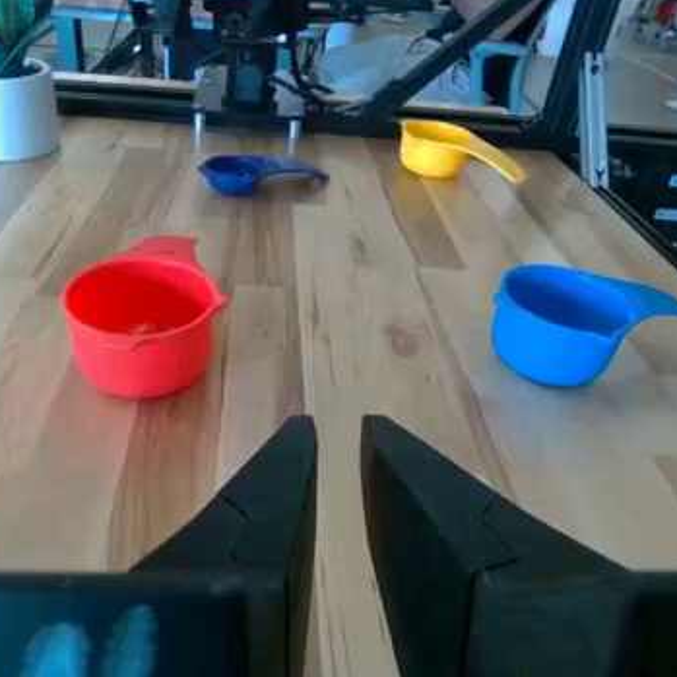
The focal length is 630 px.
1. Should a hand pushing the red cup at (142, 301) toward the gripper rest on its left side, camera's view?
yes
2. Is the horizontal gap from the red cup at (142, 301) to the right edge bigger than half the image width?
yes
